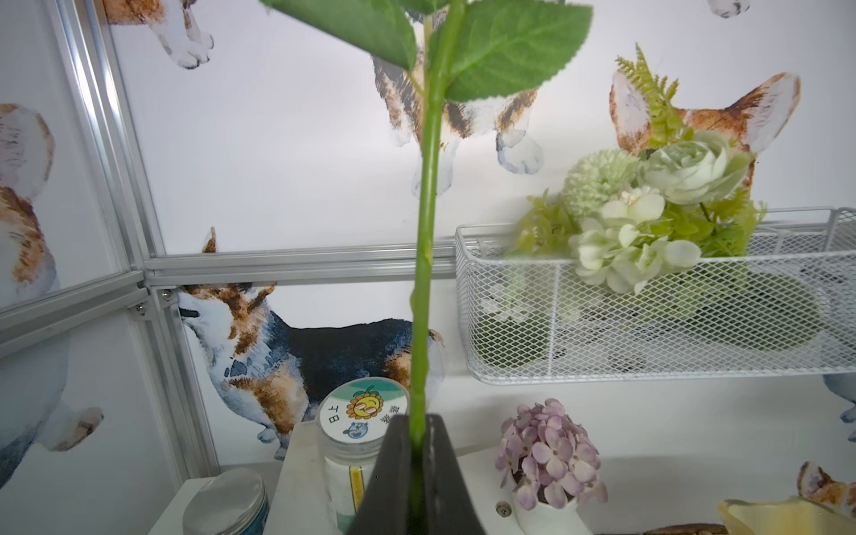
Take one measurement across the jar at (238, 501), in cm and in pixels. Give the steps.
True size ≈ 6.7 cm
Endpoints: (190, 501), (267, 501)
Size in the image = 267 - 190 = 77 px
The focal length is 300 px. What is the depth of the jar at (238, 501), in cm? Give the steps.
Distance = focal length · true size / size in the image = 300 · 6.7 / 77 = 26.1 cm
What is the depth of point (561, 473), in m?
0.261
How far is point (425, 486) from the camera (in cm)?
6.8
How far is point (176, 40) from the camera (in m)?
0.325
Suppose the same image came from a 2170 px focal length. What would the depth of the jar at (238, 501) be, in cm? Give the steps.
Distance = focal length · true size / size in the image = 2170 · 6.7 / 77 = 188.8 cm
